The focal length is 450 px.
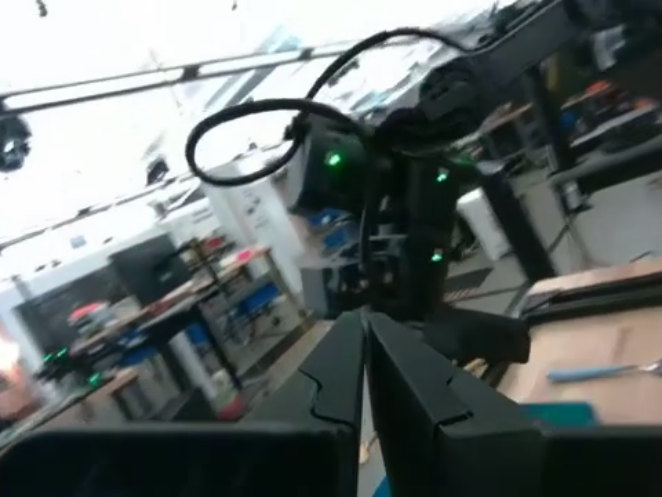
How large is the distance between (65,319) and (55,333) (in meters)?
0.127

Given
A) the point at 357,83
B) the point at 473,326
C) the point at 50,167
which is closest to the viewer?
the point at 473,326

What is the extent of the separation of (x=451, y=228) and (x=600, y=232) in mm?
3275

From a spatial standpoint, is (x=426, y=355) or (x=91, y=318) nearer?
(x=426, y=355)

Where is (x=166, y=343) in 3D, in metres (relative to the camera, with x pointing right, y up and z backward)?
(-1.233, -0.706, -3.304)

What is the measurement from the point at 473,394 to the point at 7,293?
4245 mm

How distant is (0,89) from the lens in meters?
2.749

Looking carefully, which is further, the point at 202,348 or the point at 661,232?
the point at 202,348

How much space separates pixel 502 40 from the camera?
0.361m

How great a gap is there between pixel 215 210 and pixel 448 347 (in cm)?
459.9

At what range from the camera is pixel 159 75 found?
3.424 m

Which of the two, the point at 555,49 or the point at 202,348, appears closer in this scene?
the point at 555,49

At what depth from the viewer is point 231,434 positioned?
3.4 cm

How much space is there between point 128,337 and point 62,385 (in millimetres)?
522

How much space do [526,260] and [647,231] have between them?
136.5 cm

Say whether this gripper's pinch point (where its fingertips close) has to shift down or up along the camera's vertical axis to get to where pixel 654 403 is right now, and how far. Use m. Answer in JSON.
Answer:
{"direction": "down", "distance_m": 0.143}

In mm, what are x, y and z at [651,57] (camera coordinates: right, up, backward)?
(300, 179, -419)

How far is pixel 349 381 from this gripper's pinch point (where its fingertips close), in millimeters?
41

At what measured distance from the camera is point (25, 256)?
11.654 feet

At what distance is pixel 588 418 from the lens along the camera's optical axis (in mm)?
409

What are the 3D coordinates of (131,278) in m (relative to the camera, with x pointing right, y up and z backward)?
(-1.349, -0.201, -2.989)

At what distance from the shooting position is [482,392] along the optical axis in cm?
6.6

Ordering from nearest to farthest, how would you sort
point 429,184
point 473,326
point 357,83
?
point 473,326
point 429,184
point 357,83

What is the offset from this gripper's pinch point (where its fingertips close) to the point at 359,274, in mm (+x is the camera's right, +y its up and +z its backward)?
(10, 3, -190)

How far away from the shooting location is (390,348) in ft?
0.273

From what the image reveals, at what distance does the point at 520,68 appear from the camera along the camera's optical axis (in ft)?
1.191

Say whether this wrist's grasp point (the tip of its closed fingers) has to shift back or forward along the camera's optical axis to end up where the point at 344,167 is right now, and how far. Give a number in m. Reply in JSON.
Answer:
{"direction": "forward", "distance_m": 0.199}
